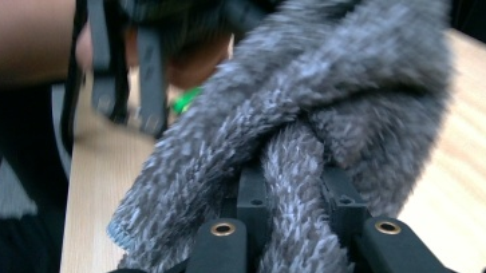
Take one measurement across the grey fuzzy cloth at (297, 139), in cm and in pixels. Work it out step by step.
Real size ≈ 7.2 cm
Opposite edges: (198, 97), (411, 188)
Apparent size = sqrt((411 - 198)^2 + (188 - 97)^2) = 232 px
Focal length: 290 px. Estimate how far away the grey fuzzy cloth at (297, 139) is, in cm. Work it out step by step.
Depth = focal length * real size / apparent size = 290 * 7.2 / 232 = 9.0 cm
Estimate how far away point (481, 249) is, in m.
0.219
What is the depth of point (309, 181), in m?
0.080
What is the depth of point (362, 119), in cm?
8.5
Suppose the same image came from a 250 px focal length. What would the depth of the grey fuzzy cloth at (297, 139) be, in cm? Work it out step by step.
Depth = focal length * real size / apparent size = 250 * 7.2 / 232 = 7.8 cm
